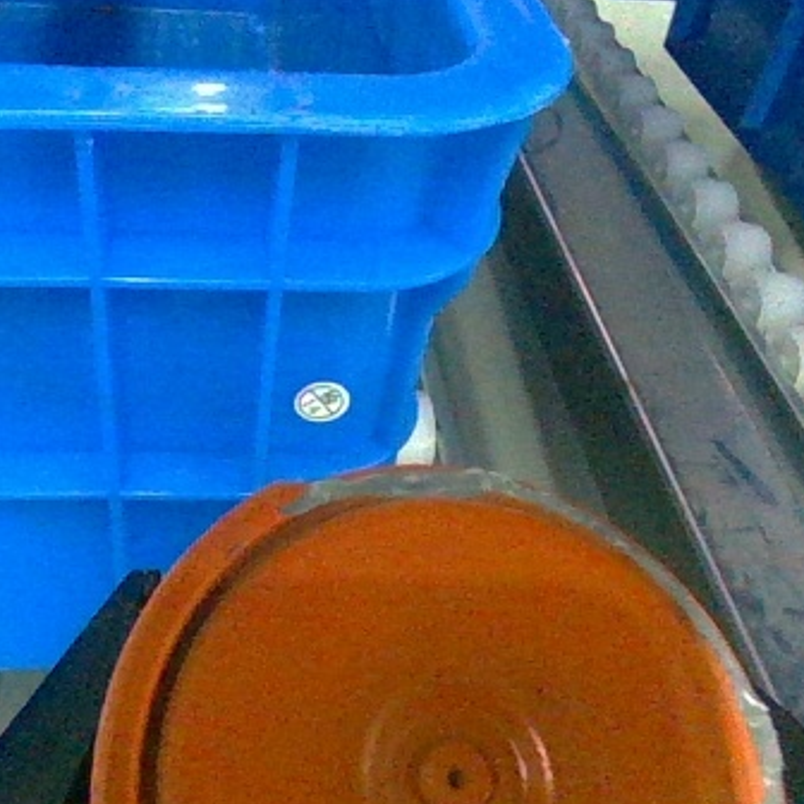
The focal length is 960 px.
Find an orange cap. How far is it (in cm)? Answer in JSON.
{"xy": [431, 721], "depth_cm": 6.3}
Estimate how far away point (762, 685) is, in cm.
23.9
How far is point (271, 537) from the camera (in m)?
0.070
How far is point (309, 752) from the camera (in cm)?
6.3
